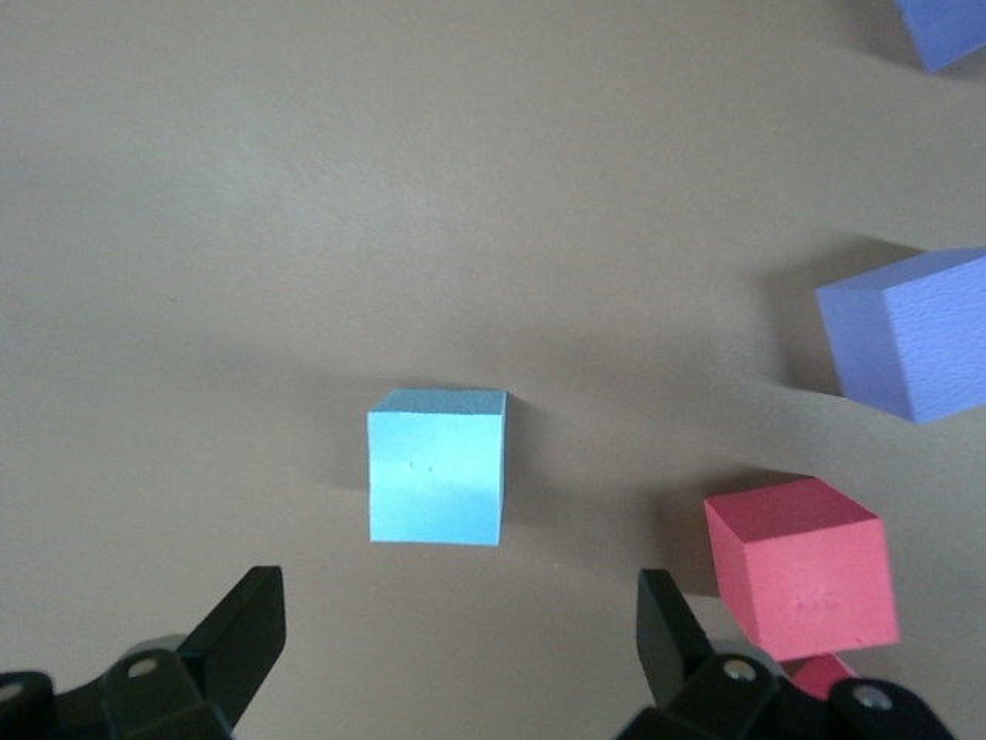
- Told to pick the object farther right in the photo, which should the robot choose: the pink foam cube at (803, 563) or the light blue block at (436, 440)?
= the pink foam cube
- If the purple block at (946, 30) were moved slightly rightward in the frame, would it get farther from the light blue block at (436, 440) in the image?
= yes
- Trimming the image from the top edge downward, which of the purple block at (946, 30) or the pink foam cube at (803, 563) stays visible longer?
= the pink foam cube
